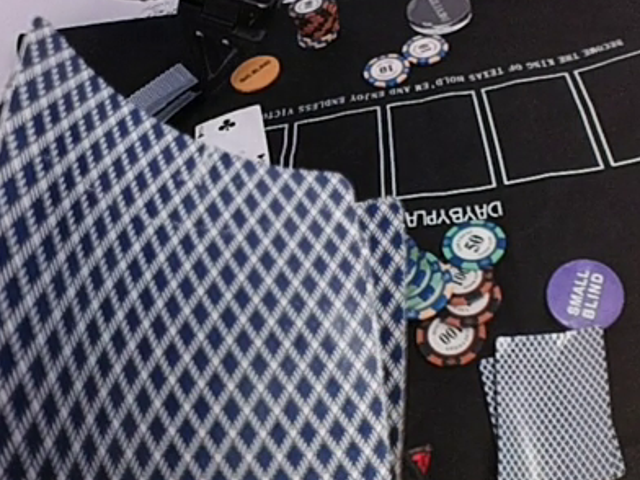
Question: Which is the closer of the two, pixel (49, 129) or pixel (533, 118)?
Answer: pixel (49, 129)

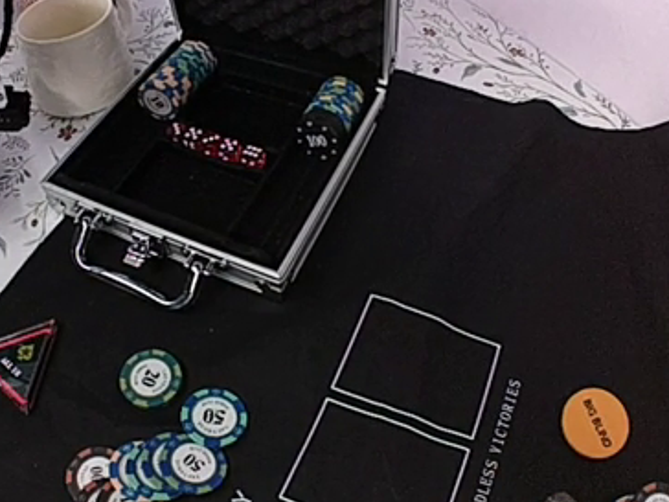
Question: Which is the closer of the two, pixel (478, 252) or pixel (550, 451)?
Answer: pixel (550, 451)

